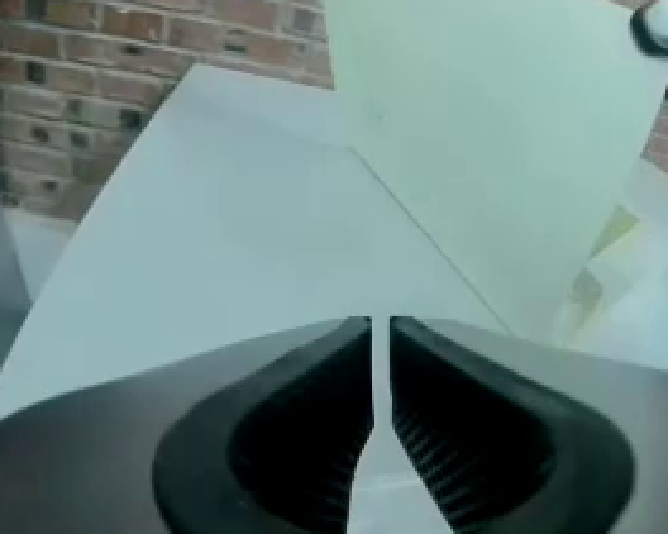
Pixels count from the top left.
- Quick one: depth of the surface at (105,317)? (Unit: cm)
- 22.7 centimeters
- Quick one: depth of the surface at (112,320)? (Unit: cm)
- 22.7 centimeters
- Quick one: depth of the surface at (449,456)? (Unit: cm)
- 10.0 centimeters
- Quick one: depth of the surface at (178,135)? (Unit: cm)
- 39.6 centimeters
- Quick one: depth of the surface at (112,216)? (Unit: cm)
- 28.5 centimeters
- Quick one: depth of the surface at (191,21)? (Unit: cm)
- 52.6 centimeters
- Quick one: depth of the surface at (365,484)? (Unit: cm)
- 20.6 centimeters
